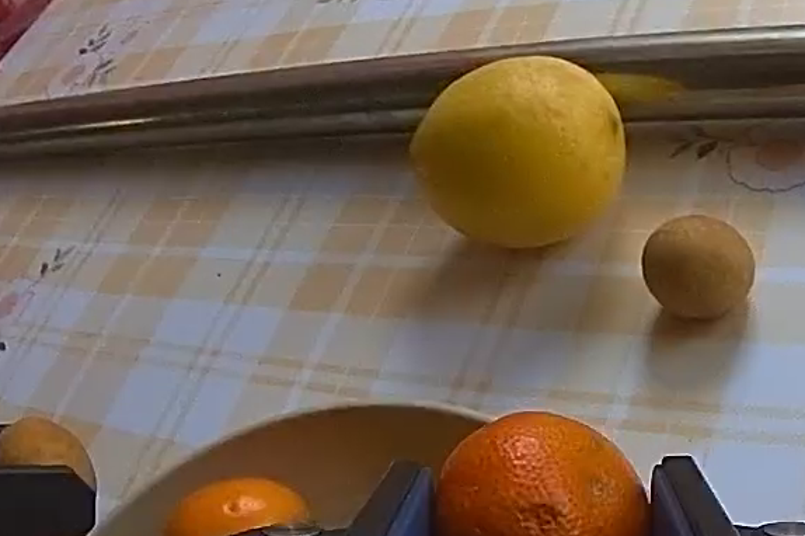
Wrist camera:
If the lemon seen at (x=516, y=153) were tagged 'large' and the small round brown fruit seen at (x=696, y=261) tagged 'small', would the tags be wrong?
=> No.
Along a one-metre shelf, which could you line up more of, end to end: the small round brown fruit seen at (x=696, y=261) or the lemon?
=> The small round brown fruit.
Which has fewer pixel columns between it and the image's right edge: the small round brown fruit seen at (x=696, y=261) or the orange seen at (x=539, y=508)?
=> The small round brown fruit.
If the image were flipped top to bottom before planning, on which side, right or left, would the small round brown fruit seen at (x=696, y=261) appear?
=> Right.
Were the two exactly the same model, which would appear bigger in this gripper's view, the lemon or the orange seen at (x=539, y=508)?
=> The orange.
Sorting objects by depth in ascending order, with depth measured from the camera, which comes last, the orange seen at (x=539, y=508) or the lemon?
=> The lemon.
